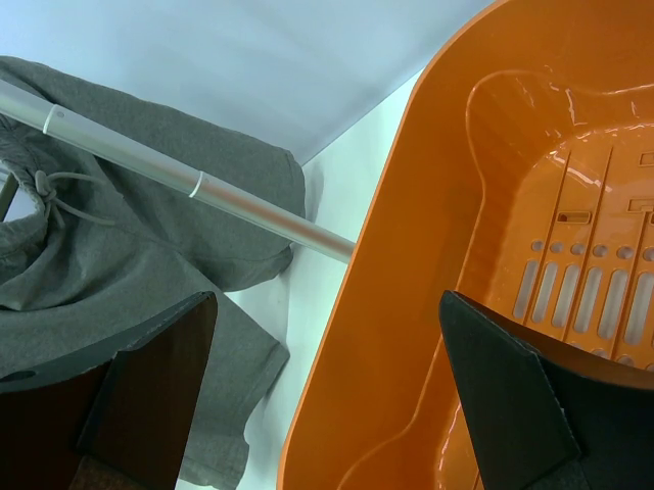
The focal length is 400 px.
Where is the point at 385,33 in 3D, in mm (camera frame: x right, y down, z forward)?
(78, -310, 570)

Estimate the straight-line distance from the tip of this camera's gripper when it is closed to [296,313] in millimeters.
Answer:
464

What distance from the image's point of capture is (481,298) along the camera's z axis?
1.132 ft

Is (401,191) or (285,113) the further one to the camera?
(285,113)

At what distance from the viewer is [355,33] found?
0.571 meters

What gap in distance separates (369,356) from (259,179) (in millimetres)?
374

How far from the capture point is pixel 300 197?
638 mm

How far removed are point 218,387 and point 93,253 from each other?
0.233 metres

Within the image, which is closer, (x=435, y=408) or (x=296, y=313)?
(x=435, y=408)

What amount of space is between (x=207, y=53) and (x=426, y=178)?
46.4 centimetres

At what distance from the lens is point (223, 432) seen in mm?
504

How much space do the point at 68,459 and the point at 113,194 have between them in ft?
1.461

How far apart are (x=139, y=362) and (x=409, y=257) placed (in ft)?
0.774

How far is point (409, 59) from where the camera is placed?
1.978 ft

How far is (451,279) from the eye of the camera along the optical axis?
0.328 m

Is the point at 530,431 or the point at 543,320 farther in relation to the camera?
the point at 543,320

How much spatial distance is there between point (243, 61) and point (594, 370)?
2.130 feet

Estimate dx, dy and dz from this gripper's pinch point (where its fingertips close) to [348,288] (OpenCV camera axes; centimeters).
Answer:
(1.4, 0.7, 12.7)

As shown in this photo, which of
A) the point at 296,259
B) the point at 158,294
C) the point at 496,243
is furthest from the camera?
the point at 296,259

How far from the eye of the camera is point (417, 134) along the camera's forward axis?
297 mm

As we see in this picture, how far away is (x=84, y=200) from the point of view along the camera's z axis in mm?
432

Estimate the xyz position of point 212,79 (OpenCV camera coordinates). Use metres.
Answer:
(-0.192, -0.275, 0.641)

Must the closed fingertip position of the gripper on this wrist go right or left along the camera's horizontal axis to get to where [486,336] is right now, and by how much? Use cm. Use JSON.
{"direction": "right", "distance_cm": 4.4}

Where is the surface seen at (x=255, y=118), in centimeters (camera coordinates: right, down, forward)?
(-13.3, -23.2, 70.9)

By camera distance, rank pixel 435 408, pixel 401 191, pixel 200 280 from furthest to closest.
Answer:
pixel 200 280
pixel 435 408
pixel 401 191

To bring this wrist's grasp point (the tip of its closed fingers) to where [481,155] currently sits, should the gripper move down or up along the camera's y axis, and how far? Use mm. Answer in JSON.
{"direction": "up", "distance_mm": 97}

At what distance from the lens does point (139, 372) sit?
0.301 feet
